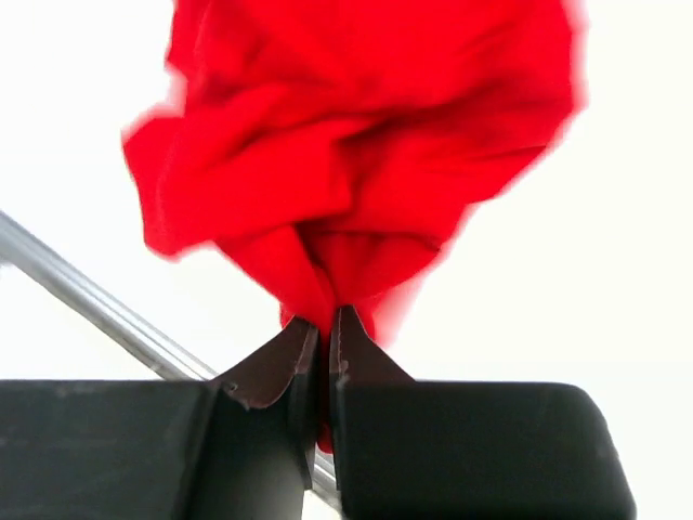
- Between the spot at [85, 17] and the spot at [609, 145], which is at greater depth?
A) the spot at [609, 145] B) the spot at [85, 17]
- B)
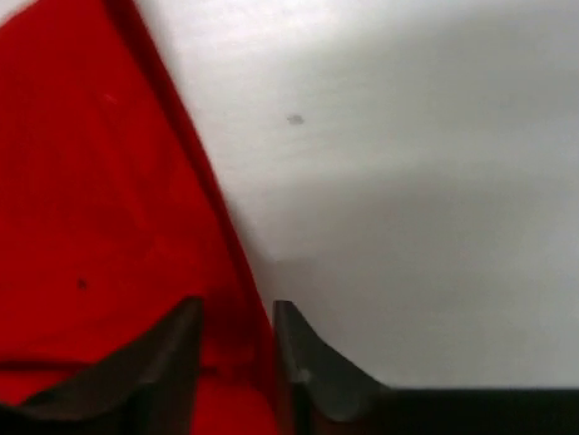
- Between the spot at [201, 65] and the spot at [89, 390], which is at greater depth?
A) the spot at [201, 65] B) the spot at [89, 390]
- A)
